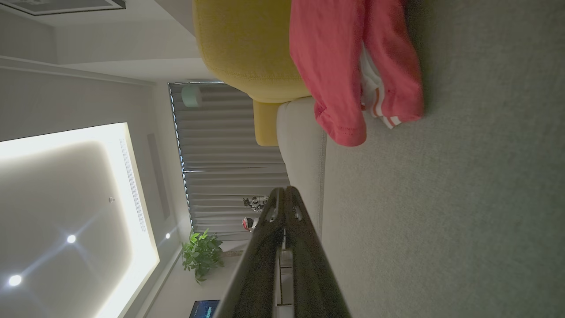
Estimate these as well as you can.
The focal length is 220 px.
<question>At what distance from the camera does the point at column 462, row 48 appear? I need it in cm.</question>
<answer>Approximately 12.5 cm.</answer>
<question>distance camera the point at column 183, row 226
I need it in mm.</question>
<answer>Approximately 4314 mm.</answer>
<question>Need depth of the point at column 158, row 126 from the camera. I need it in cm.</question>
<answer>Approximately 371.1 cm.</answer>
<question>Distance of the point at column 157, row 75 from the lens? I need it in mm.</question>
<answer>Approximately 2681 mm.</answer>
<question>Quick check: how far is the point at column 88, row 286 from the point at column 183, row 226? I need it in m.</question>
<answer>Approximately 1.973 m.</answer>
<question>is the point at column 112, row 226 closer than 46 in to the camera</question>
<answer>No.</answer>
